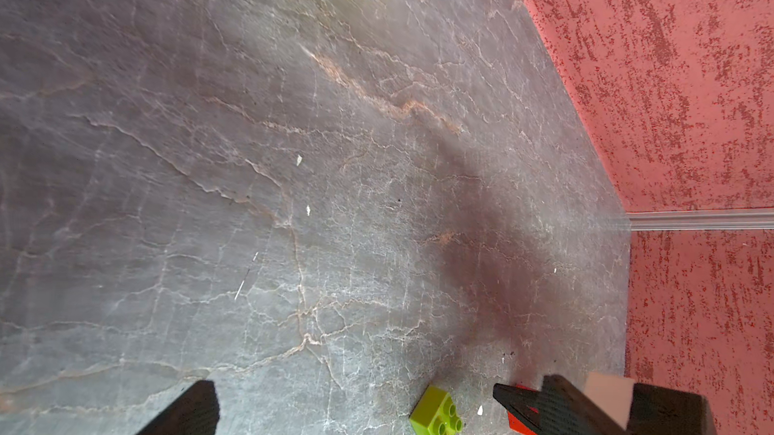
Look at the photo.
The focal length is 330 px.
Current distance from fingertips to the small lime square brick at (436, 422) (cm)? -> about 19.0cm
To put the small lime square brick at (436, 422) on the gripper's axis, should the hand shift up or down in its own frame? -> down
